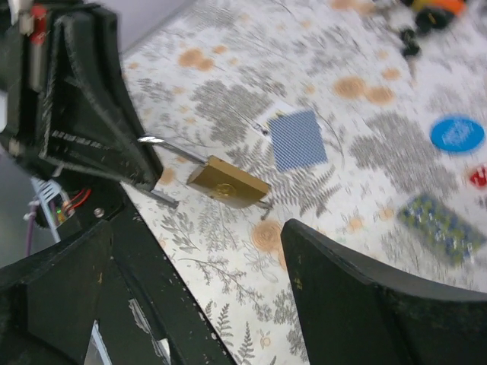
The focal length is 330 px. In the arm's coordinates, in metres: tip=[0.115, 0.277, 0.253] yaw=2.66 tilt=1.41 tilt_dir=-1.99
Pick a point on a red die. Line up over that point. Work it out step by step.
Red die: pixel (485, 175)
Where the gripper would land: (277, 311)
Offset right in the picture ≈ 0.233 m
Offset up in the picture ≈ 0.123 m
Picture right, in the arm's axes = (cos(yaw), sin(yaw)) = (cos(2.66), sin(2.66)) = (-0.886, 0.463)
Picture up, in the arm's axes = (-sin(yaw), cos(yaw)) = (-0.463, -0.886)
Move = offset right × picture right + offset up × picture up = 0.233 × (-0.886, 0.463) + 0.123 × (-0.463, -0.886) = (-0.263, -0.001) m
Goal = tip + move = (0.115, 0.277) + (-0.263, -0.001) = (-0.148, 0.276) m
Distance to move = √((-0.263)² + (-0.001)²) = 0.263 m
Lined up to begin with (within 0.02 m)? 0.263 ≥ 0.02, so no
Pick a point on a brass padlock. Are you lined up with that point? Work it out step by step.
Brass padlock: pixel (215, 179)
Where the gripper would land: (277, 311)
Offset right in the picture ≈ -0.011 m
Offset up in the picture ≈ 0.067 m
Picture right, in the arm's axes = (cos(yaw), sin(yaw)) = (cos(2.66), sin(2.66)) = (-0.886, 0.463)
Picture up, in the arm's axes = (-sin(yaw), cos(yaw)) = (-0.463, -0.886)
Move = offset right × picture right + offset up × picture up = -0.011 × (-0.886, 0.463) + 0.067 × (-0.463, -0.886) = (-0.021, -0.064) m
Goal = tip + move = (0.115, 0.277) + (-0.021, -0.064) = (0.094, 0.213) m
Distance to move = √((-0.021)² + (-0.064)²) = 0.067 m
Lined up (within 0.02 m)? 0.067 ≥ 0.02, so no
